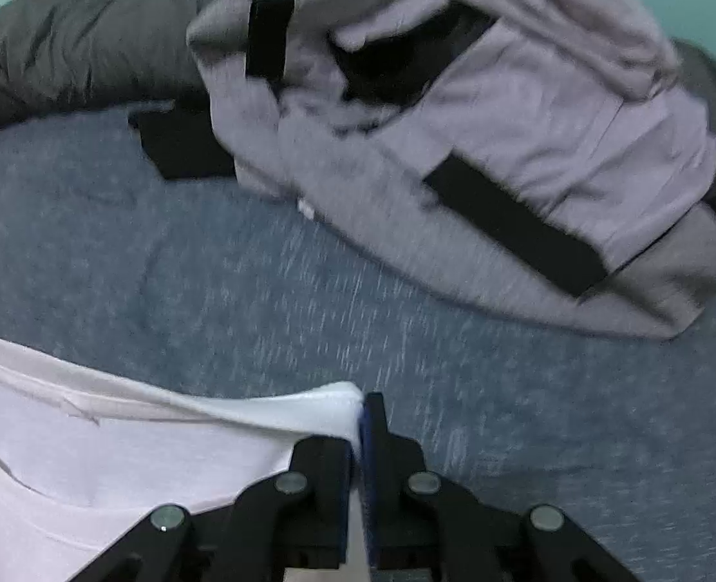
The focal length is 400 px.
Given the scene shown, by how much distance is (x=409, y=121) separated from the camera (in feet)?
1.08

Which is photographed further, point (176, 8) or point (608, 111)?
point (176, 8)

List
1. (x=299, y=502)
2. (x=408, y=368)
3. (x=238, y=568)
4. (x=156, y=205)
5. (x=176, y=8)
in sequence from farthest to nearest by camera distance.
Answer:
1. (x=176, y=8)
2. (x=156, y=205)
3. (x=408, y=368)
4. (x=299, y=502)
5. (x=238, y=568)

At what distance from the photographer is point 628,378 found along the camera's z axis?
0.794 feet

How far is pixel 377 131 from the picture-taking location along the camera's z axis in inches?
13.51

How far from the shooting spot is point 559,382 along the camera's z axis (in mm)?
239

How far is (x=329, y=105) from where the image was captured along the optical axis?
1.158ft

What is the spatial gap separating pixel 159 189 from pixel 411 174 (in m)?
0.24

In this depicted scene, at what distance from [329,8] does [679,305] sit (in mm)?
417

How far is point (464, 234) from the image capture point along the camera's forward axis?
294 mm

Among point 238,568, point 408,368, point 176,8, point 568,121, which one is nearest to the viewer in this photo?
point 238,568

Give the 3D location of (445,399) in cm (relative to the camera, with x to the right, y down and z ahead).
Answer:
(5.3, 6.5, 23.0)

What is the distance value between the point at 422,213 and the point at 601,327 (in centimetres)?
16.7

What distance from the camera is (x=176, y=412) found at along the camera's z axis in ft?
0.39

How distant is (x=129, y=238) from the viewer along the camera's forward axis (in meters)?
0.30

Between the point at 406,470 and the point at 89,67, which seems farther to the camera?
the point at 89,67

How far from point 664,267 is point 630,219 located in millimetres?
48

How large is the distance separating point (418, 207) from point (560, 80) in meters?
0.18

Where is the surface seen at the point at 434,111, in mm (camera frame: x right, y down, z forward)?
(67, -159, 320)

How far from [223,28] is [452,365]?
1.248 ft

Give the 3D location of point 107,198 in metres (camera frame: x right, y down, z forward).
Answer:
(-0.245, -0.093, 0.326)

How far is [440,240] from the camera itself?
28.6 centimetres

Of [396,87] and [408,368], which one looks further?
[396,87]
